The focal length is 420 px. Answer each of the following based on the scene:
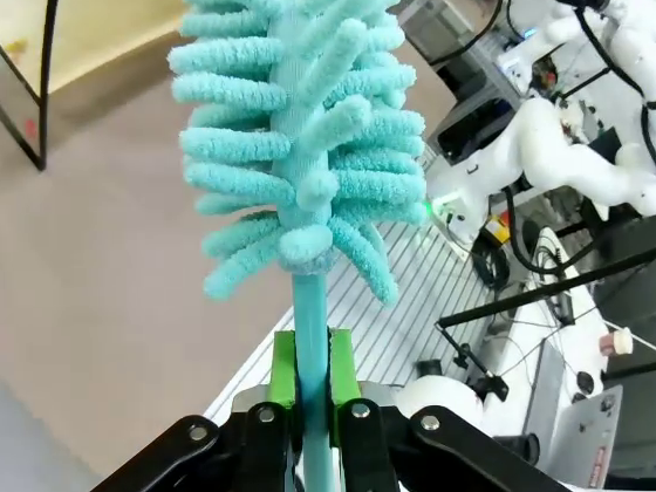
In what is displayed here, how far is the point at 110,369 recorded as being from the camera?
18.28 inches

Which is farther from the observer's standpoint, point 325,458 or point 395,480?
point 325,458

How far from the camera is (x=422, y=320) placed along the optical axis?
0.980m

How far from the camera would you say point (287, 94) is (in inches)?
3.65

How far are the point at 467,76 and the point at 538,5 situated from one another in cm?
97.5

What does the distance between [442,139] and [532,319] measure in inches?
55.55

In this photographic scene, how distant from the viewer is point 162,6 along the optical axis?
48.4 cm

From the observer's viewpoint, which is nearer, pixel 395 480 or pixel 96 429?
pixel 395 480

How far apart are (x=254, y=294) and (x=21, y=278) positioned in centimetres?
32.9

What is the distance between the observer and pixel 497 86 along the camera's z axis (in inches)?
73.12

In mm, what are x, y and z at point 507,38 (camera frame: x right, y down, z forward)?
(1041, -1200, 2103)

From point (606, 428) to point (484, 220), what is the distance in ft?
2.131

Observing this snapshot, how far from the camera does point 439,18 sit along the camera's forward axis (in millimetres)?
3201

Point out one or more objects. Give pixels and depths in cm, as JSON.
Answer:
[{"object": "turquoise duster", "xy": [302, 121], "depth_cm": 9.4}]

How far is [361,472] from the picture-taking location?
0.273ft

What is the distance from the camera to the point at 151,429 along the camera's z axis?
46.7 cm

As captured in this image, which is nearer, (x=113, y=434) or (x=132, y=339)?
(x=113, y=434)

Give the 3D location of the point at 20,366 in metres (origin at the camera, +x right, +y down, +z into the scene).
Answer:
(-0.367, 0.142, 0.400)
